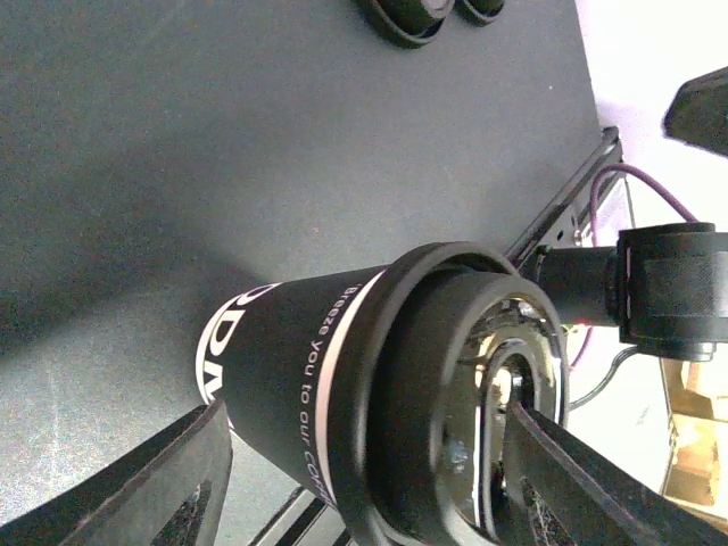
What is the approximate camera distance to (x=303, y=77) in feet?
0.727

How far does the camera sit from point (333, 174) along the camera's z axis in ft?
0.774

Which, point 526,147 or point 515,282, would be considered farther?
point 526,147

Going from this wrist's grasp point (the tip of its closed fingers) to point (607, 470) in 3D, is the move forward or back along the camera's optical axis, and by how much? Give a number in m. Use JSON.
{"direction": "back", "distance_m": 0.031}

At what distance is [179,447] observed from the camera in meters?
0.073

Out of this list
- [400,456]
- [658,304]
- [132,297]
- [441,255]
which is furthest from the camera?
[658,304]

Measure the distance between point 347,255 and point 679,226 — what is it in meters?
0.214

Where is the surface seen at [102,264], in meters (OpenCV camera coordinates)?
(-0.094, -0.004, 0.158)

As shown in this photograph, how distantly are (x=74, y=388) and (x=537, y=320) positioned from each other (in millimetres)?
154

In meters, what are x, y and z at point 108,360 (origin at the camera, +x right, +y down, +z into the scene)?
(-0.093, 0.030, 0.159)

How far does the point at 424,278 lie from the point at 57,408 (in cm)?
13.1

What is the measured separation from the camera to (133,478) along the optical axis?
0.062 metres

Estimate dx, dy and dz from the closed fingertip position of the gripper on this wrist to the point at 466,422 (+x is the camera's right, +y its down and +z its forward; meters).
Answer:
(0.023, 0.001, 0.008)

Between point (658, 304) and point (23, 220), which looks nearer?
point (23, 220)

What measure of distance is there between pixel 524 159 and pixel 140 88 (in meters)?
0.317

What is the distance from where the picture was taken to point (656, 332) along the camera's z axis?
28.3 cm

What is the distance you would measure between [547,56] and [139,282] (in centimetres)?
42.7

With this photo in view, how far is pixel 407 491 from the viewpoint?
0.313 ft

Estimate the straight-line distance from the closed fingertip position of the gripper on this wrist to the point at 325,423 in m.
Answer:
0.012

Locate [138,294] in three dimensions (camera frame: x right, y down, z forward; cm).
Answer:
(-8.6, 0.7, 16.7)

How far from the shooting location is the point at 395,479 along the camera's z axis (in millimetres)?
97

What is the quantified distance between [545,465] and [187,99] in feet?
0.592

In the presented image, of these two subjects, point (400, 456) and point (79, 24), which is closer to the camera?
point (400, 456)

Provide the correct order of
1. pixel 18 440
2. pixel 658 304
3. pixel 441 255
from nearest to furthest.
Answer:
pixel 441 255
pixel 18 440
pixel 658 304

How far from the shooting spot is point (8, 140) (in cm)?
14.0

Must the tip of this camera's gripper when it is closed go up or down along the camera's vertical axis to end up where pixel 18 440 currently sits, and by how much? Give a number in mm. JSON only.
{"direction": "down", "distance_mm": 20}

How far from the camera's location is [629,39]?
47.7cm
